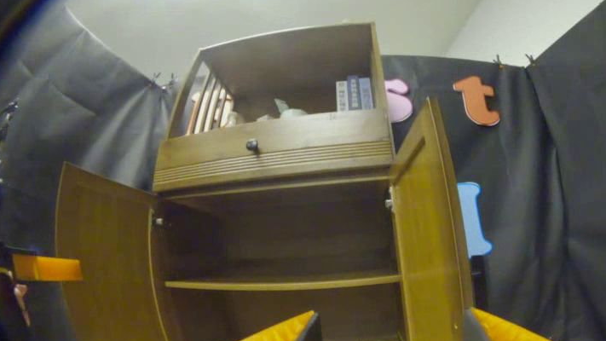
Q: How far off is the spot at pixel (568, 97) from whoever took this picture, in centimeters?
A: Roughly 81.7 cm
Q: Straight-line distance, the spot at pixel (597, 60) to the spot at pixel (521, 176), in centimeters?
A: Roughly 78.1 cm
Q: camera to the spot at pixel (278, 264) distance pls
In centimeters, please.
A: Roughly 80.9 cm
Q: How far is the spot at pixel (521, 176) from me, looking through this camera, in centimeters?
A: Roughly 92.7 cm
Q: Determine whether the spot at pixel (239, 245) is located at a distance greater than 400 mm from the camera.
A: Yes
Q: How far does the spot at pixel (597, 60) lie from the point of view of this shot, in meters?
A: Roughly 0.571 m
